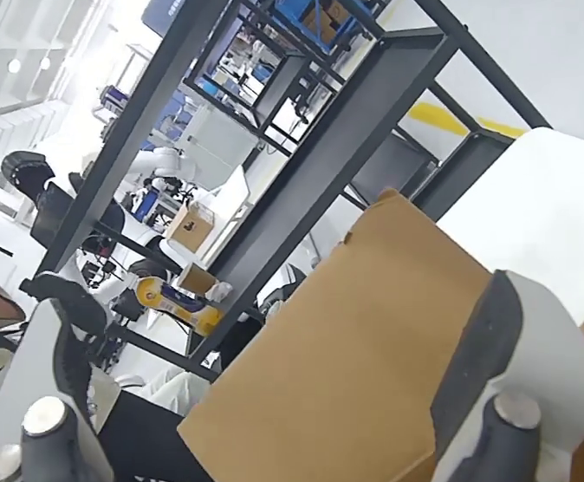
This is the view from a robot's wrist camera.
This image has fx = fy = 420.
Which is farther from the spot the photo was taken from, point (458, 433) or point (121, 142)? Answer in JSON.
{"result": "point (121, 142)"}
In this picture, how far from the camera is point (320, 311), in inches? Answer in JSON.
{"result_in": 9.0}
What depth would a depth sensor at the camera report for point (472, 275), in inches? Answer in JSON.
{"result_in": 7.9}
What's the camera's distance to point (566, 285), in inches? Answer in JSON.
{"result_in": 15.3}
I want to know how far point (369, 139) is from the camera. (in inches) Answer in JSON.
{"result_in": 27.2}
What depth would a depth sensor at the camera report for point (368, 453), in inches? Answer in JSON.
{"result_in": 8.9}
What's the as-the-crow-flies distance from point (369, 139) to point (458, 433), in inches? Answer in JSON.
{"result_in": 25.7}
